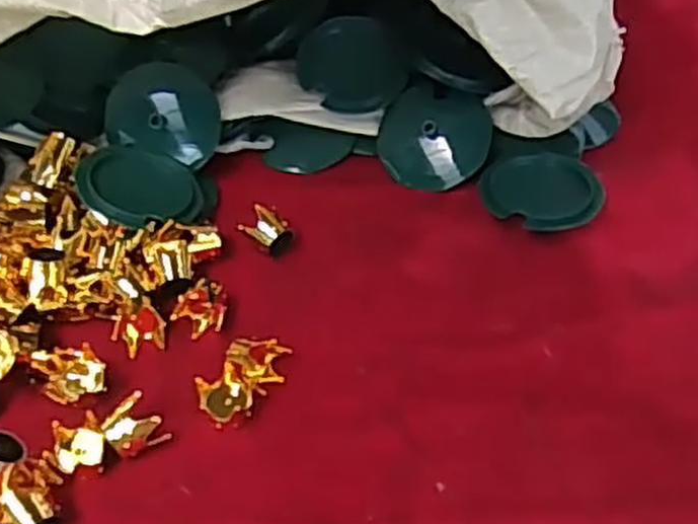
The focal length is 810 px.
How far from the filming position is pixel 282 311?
0.458 meters

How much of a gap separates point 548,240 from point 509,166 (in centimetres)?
5.9

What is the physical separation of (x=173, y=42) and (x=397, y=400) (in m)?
0.299

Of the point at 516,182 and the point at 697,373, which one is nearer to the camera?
the point at 697,373

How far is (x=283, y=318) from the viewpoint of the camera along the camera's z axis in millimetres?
454

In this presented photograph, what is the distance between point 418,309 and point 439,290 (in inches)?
0.72

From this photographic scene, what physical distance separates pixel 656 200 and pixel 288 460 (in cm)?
29.0

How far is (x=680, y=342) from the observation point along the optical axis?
0.432m

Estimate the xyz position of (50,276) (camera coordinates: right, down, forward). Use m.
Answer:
(-0.166, 0.008, 0.450)

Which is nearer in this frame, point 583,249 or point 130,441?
point 130,441

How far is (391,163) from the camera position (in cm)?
54.9

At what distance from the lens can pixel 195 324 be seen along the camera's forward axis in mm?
461

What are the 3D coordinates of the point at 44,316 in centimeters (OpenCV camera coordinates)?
(-17.2, 3.1, 45.8)

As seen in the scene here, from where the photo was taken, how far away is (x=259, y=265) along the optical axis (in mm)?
483

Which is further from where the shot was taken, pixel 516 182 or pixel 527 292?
pixel 516 182

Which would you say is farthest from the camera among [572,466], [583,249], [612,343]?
[583,249]

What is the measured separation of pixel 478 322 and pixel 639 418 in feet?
0.316

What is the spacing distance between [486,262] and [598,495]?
5.91 inches

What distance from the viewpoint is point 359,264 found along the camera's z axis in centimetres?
48.0

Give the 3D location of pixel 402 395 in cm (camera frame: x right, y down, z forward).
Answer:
(2.8, 6.9, 41.8)

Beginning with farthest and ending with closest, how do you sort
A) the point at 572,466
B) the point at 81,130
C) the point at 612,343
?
the point at 81,130 → the point at 612,343 → the point at 572,466

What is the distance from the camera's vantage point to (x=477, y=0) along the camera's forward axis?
48.0 cm

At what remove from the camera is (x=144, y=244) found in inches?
19.05
